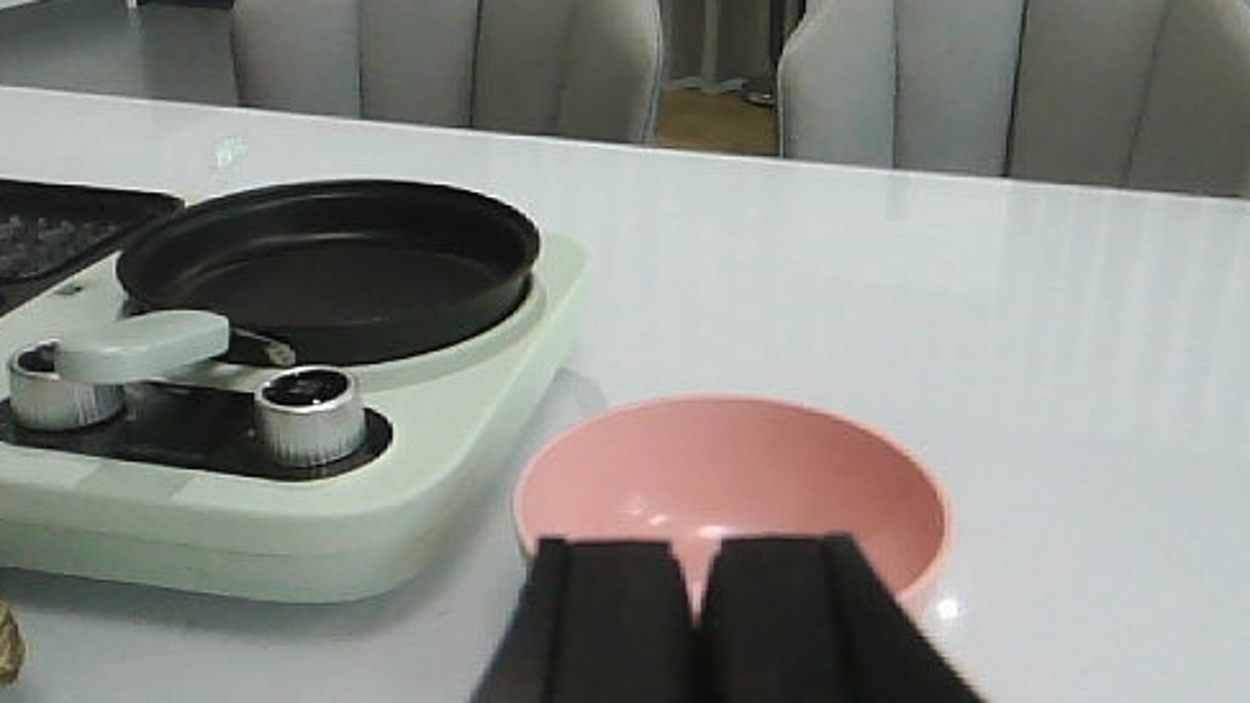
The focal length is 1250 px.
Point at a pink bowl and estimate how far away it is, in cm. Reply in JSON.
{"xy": [694, 473], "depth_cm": 43.7}
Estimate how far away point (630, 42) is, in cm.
126.2
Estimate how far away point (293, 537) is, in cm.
37.4
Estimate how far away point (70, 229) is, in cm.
59.3
